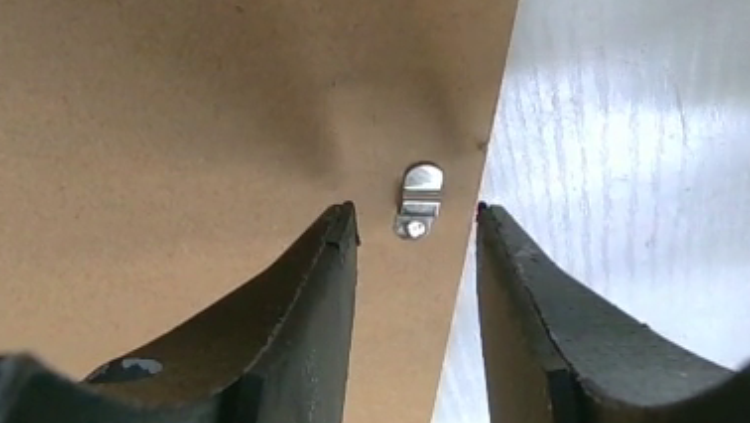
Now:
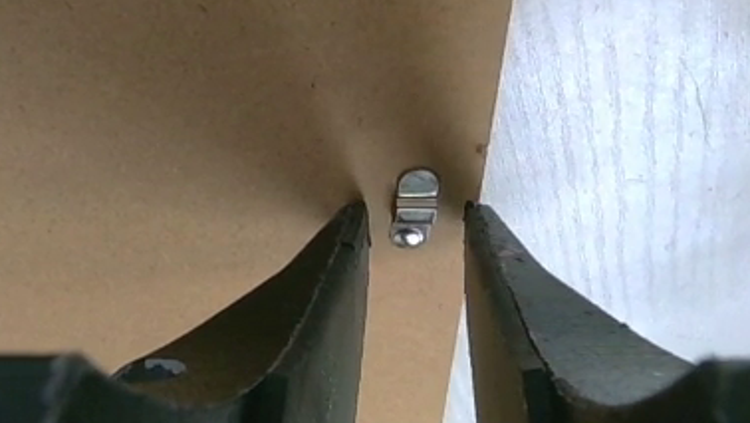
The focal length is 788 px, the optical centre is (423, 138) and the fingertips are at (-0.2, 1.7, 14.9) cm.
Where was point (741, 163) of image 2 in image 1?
[715, 165]
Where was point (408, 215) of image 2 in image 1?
[413, 208]
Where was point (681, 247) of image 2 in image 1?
[660, 244]
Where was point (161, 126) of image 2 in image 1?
[189, 119]
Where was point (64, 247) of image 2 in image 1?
[87, 234]
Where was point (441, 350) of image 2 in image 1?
[435, 343]
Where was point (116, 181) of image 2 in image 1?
[145, 170]
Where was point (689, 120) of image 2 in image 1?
[670, 123]
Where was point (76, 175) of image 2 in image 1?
[108, 164]
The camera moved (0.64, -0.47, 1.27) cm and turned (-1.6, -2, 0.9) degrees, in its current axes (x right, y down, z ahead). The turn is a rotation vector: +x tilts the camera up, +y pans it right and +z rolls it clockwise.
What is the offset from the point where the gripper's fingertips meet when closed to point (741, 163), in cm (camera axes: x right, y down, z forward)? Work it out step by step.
Match in image 1: (715, 165)
Lens distortion: small
Without the rotation = (715, 165) rotated by (1.6, 2, -0.9) degrees = (747, 138)
Shift in y = 138 - 163 = -25 px
Pixels from centre = 138 - 138 = 0 px
Depth = (focal length * move down - pixels from centre * move ahead) / shift = (788 * (-0.47) - 0 * 1.27) / (-25) = (-370.36 - 0) / (-25) = -370.36 / (-25) = 14.8 cm
Right of the camera = (x - centre x) * depth / focal length = (741 - 423) * 14.8 / 788 = 6.0 cm
Down from the camera = (y - centre y) * depth / focal length = (163 - 138) * 14.8 / 788 = 0.5 cm
Offset = (right, down, depth) - fingertips = (6.0, 0.5, 14.8) - (-0.2, 1.7, 14.9) = (6.2, -1.2, -0.1) cm
Between the fingers? no
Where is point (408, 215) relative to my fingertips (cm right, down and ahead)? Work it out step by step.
Match in image 1: (413, 208)
Lens distortion: small
Without the rotation = (413, 208) rotated by (1.6, 2, -0.9) degrees = (441, 186)
Shift in x = 441 - 408 = 33 px
Pixels from centre = 441 - 423 = 18 px
Depth = (focal length * move right - pixels from centre * move ahead) / shift = (788 * 0.64 - 18 * 1.27) / 33 = (504.32 - 22.86) / 33 = 481.46 / 33 = 14.6 cm
Right of the camera = (x - centre x) * depth / focal length = (408 - 423) * 14.6 / 788 = -0.3 cm
Down from the camera = (y - centre y) * depth / focal length = (215 - 138) * 14.6 / 788 = 1.4 cm
Offset = (right, down, depth) - fingertips = (-0.3, 1.4, 14.6) - (-0.2, 1.7, 14.9) = (-0.1, -0.3, -0.3) cm
Between the fingers? yes
